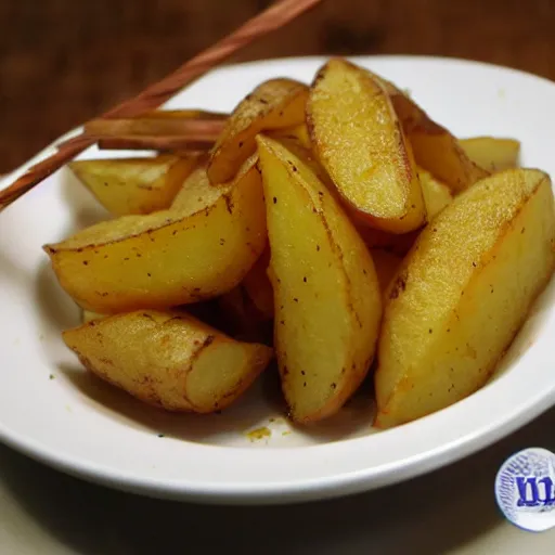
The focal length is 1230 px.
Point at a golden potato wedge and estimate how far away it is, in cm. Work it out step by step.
Location: (315, 289)
Opposite edges: (281, 144), (335, 411)
Size in the image = √((335 - 281)² + (411 - 144)²) = 272 px
Actual size ≈ 7.8 cm
Depth = focal length · actual size / size in the image = 1230 · 7.8 / 272 = 35.3 cm
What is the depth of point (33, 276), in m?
0.415
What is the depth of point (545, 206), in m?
0.366
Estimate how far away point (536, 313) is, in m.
0.369
